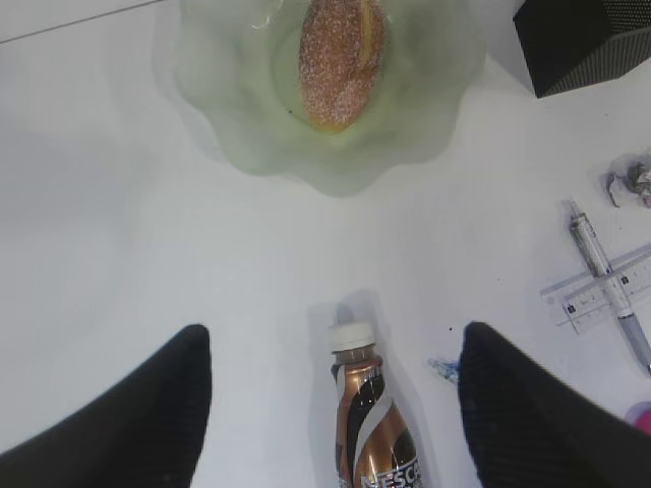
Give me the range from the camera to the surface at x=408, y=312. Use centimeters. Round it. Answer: 39 centimetres
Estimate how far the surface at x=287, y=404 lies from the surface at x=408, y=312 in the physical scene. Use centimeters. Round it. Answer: 12 centimetres
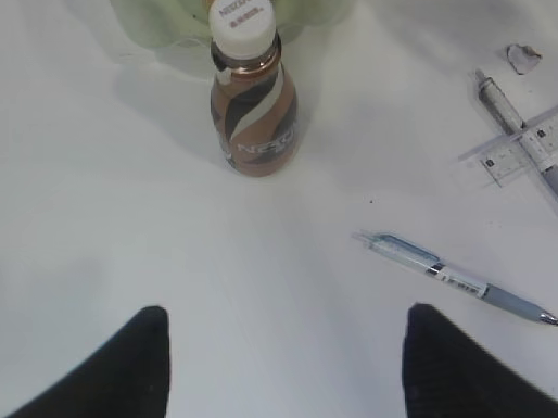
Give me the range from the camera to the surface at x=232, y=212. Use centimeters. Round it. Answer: 40 centimetres
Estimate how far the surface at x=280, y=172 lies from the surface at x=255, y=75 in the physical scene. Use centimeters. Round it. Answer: 13 centimetres
